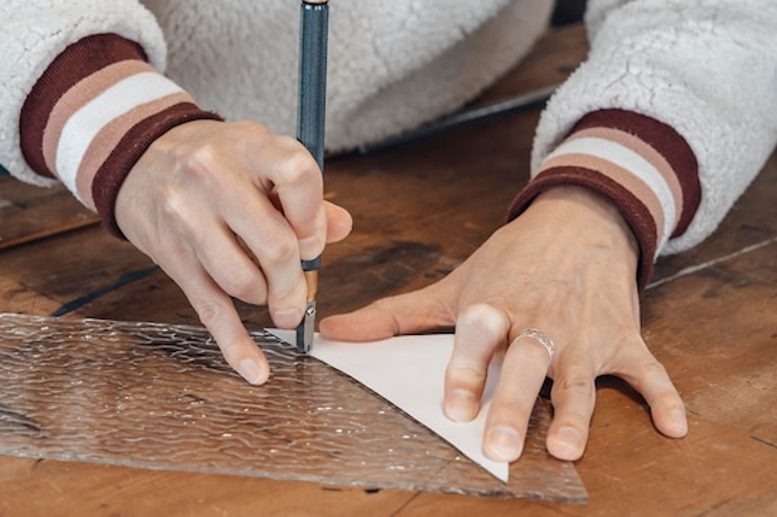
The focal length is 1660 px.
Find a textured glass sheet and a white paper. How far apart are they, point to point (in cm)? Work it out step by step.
Textured glass sheet: pixel (210, 411), depth ≈ 71.0 cm
White paper: pixel (412, 384), depth ≈ 73.7 cm
Offset across the image ≈ 8.7 cm
Depth offset = 73.7 - 71.0 = 2.7 cm
Distance = √(offset across the image² + depth offset²) = √(8.7² + 2.7²) = 9.1 cm
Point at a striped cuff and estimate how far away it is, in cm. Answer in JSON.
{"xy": [100, 118], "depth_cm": 79.2}
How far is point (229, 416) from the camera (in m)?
0.707
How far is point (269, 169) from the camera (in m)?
0.713
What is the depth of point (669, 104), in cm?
85.8
